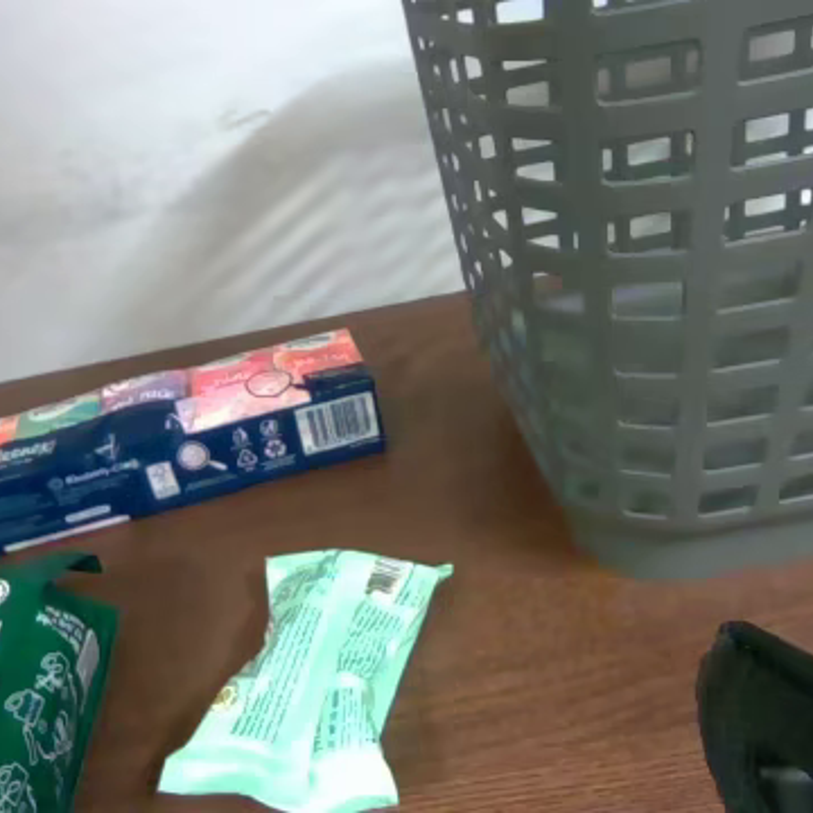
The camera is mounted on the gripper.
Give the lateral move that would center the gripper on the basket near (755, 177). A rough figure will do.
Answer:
Right 115 mm.
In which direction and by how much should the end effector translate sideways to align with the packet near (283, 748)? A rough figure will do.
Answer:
Left 21 mm.
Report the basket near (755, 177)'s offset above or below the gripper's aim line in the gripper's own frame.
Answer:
Up 41 mm.
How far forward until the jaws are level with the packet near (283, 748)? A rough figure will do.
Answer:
102 mm.
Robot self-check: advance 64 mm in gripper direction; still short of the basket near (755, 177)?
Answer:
Yep.
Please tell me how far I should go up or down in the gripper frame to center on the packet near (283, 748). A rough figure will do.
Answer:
Down 141 mm.
